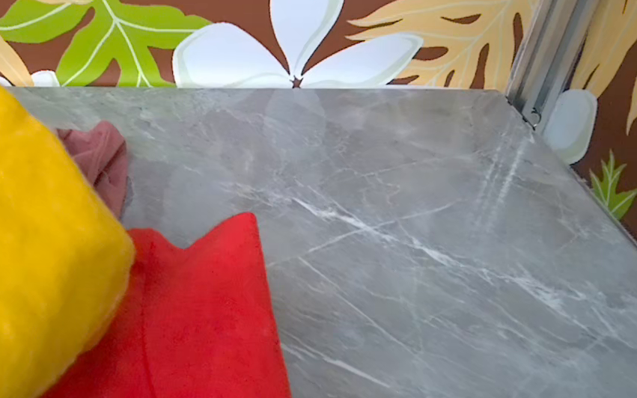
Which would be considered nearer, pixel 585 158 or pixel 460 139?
pixel 460 139

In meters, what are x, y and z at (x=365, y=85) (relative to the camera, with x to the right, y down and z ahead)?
(0.042, -0.101, 0.511)

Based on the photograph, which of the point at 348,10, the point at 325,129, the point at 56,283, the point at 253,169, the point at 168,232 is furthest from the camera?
the point at 348,10

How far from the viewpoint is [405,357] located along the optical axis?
248 millimetres

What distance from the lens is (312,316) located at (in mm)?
259

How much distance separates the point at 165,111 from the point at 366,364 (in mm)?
258

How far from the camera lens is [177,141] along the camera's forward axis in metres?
0.370

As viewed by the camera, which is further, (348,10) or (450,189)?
(348,10)

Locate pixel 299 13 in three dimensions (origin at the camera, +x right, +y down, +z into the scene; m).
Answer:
(-0.020, -0.152, 0.461)

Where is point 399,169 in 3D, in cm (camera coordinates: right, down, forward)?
(5.4, -1.8, 37.4)

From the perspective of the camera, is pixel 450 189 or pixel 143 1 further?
pixel 143 1

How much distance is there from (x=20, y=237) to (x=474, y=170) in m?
0.336

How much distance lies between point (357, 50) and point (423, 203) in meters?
0.197

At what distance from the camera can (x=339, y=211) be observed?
32.9cm

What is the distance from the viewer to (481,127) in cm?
43.2

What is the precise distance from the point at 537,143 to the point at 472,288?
178mm

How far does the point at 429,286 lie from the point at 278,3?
0.919 feet

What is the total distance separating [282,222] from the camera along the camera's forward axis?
1.029ft

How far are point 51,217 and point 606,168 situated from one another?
0.462m

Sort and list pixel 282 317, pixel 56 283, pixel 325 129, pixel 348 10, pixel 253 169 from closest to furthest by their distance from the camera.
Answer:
1. pixel 56 283
2. pixel 282 317
3. pixel 253 169
4. pixel 325 129
5. pixel 348 10

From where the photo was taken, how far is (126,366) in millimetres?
120

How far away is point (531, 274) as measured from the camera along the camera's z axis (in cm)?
30.6

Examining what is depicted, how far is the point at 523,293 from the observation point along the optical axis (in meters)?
0.292
